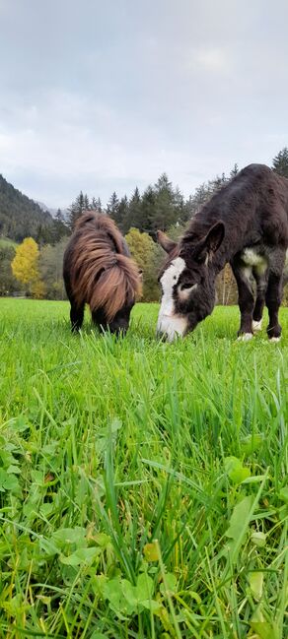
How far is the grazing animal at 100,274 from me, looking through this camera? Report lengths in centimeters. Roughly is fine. The camera is 380 centimeters from the grazing animal at 100,274.
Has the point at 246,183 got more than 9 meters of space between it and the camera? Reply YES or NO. NO
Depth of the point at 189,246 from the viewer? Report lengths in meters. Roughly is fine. The camera is 3.87 meters from the point at 189,246.
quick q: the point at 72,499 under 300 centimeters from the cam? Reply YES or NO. YES
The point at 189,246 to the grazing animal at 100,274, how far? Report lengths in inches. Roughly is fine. ~26 inches
